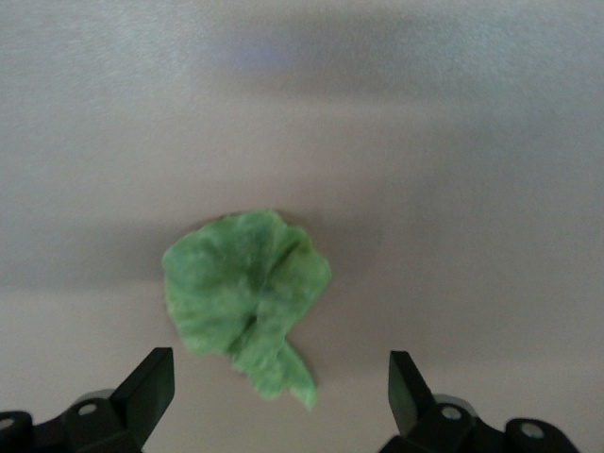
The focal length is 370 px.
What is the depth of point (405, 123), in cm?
18.6
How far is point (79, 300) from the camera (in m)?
0.217
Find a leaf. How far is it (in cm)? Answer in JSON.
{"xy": [246, 274], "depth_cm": 21.1}
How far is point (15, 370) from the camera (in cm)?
23.6
